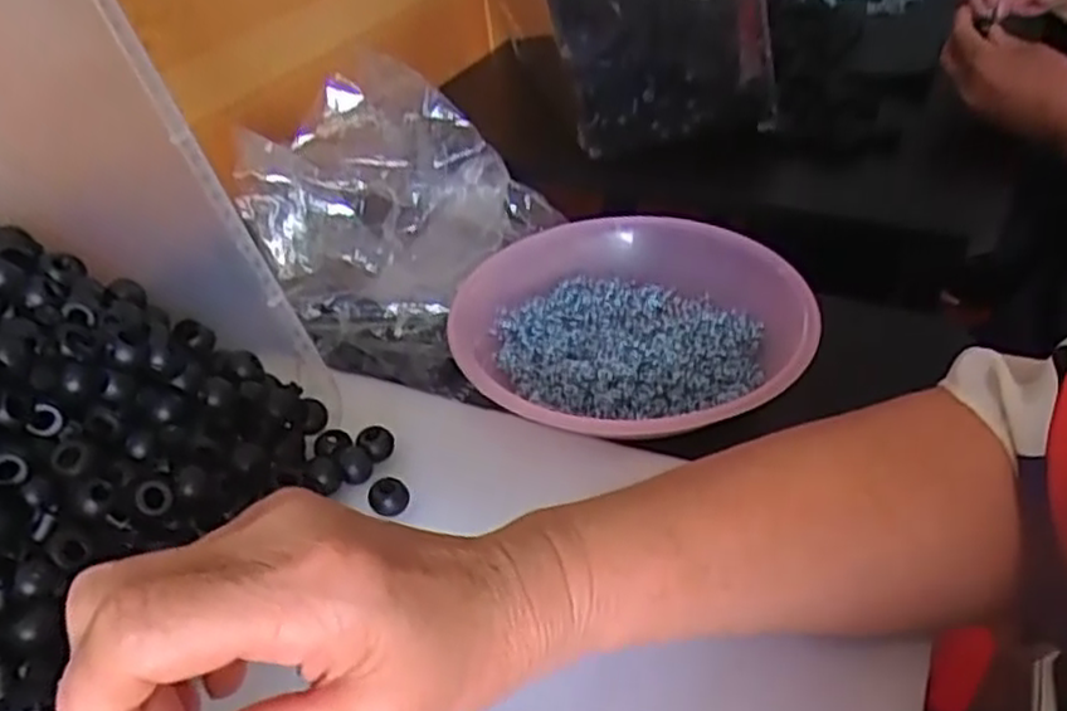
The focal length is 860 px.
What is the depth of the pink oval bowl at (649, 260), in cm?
46.9
